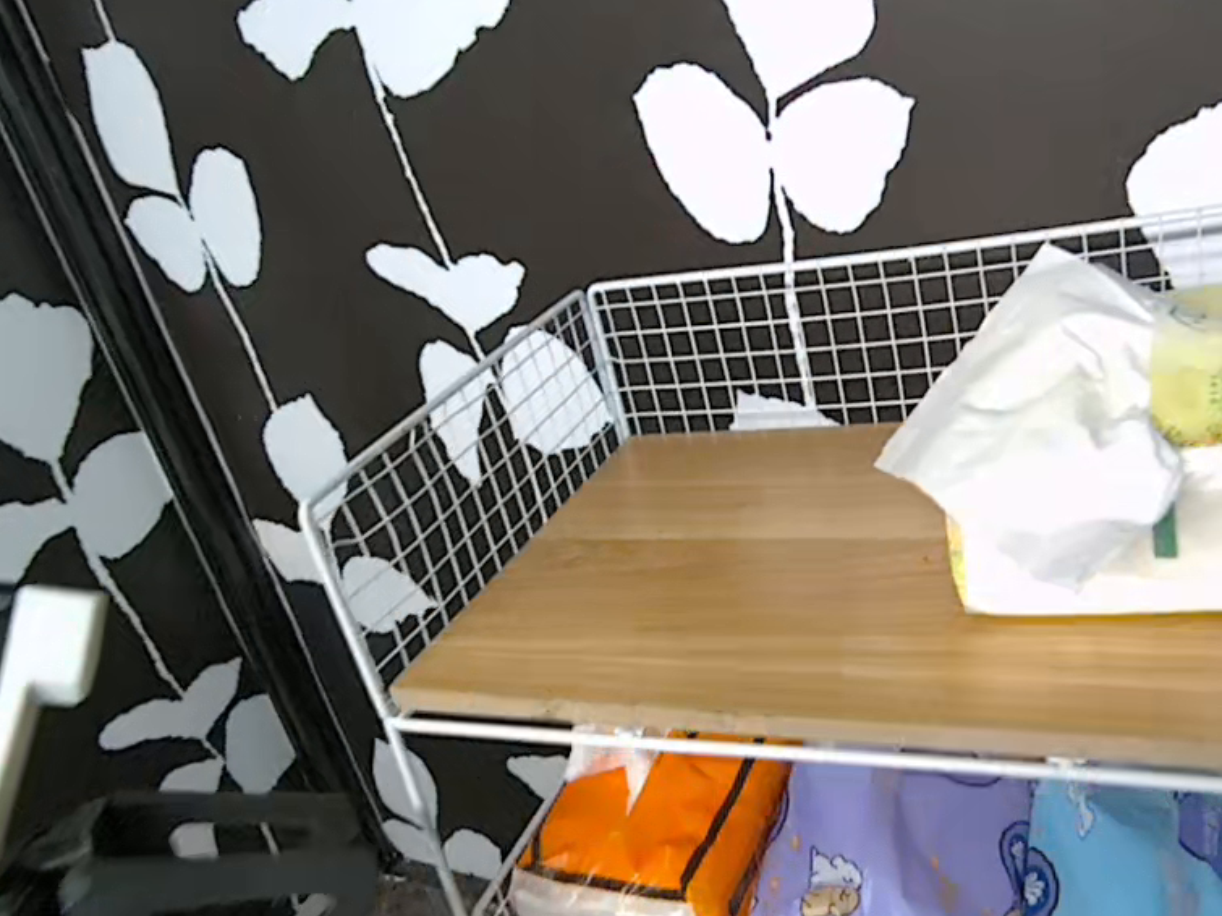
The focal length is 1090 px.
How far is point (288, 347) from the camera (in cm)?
73.4
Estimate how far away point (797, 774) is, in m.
0.449
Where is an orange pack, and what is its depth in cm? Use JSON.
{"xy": [667, 847], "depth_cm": 41.0}
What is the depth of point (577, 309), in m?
0.609
